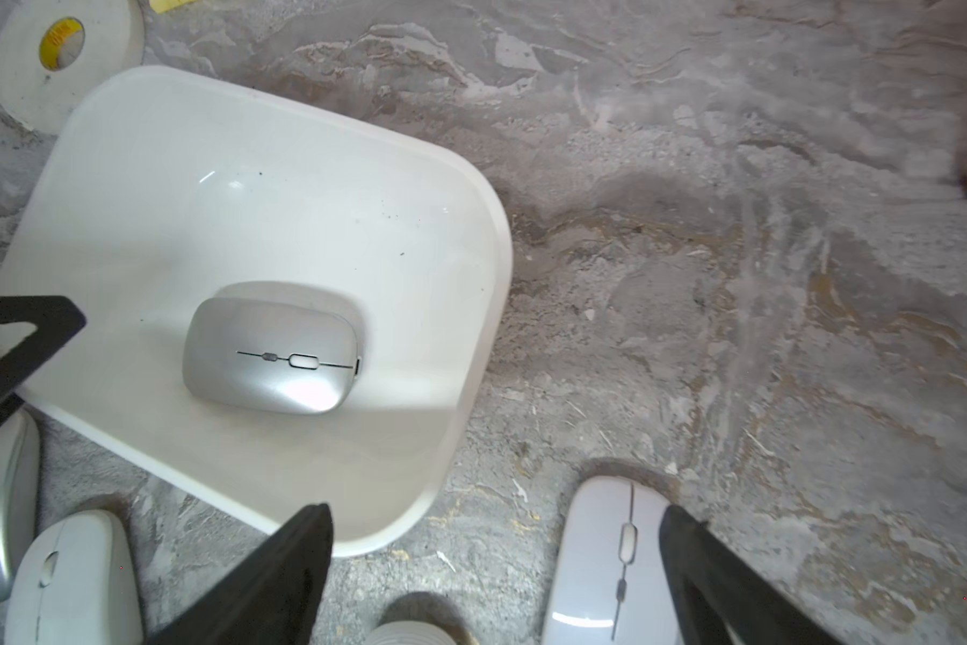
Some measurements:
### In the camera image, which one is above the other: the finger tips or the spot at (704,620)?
the finger tips

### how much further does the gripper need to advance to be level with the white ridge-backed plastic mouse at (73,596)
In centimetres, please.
4.6 centimetres

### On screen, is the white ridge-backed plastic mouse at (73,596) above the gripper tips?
no

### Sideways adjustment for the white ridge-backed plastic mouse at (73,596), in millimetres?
227 millimetres left

